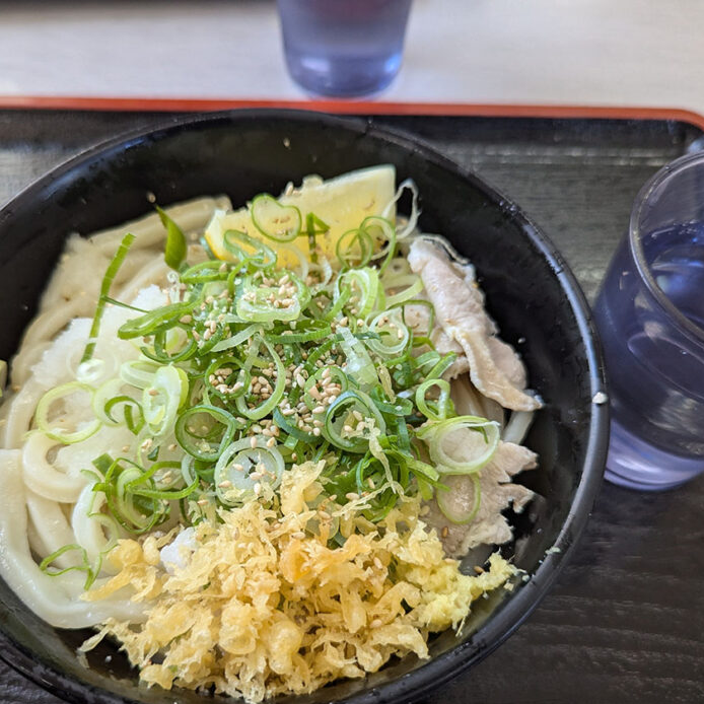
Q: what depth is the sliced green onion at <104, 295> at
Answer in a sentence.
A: From where the picture was taken, the sliced green onion at <104, 295> is about 266 millimetres away.
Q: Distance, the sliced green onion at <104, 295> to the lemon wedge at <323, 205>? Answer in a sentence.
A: The sliced green onion at <104, 295> and the lemon wedge at <323, 205> sit about 72 millimetres from each other.
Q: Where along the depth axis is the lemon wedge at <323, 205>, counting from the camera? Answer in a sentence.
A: In camera coordinates, the lemon wedge at <323, 205> has a depth of 268 millimetres.
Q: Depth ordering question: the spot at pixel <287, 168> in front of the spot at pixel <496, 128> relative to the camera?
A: yes
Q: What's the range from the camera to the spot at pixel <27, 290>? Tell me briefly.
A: The depth of the spot at pixel <27, 290> is 269 millimetres.
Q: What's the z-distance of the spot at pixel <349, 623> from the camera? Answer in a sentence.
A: From the viewpoint of this photo, the spot at pixel <349, 623> is 209 millimetres away.
